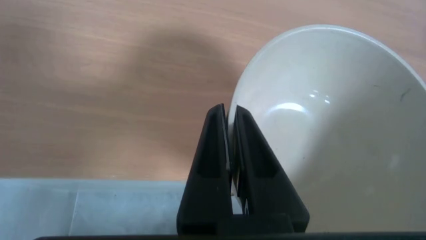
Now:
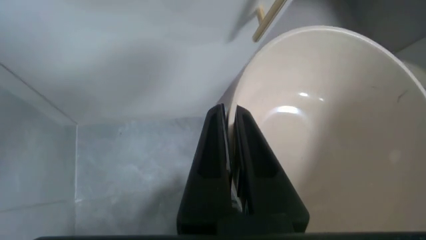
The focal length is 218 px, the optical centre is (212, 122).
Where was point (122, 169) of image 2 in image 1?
[107, 228]
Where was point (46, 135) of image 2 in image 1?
[49, 208]
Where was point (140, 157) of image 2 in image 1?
[124, 218]
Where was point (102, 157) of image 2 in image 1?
[91, 217]
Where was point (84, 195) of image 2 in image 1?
out of view
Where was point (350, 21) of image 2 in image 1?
hidden
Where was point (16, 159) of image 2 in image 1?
out of view
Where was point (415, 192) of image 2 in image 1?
out of view
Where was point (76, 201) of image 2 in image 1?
out of view
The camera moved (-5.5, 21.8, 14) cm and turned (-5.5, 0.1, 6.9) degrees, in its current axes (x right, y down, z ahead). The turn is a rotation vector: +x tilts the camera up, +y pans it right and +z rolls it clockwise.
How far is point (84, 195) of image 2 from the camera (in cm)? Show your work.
In image 1: out of view, so can't triangulate
Depth by eye ≈ 67.6 cm
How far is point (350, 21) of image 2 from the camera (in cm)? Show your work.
In image 1: hidden, so can't triangulate
Depth by eye ≈ 60.8 cm
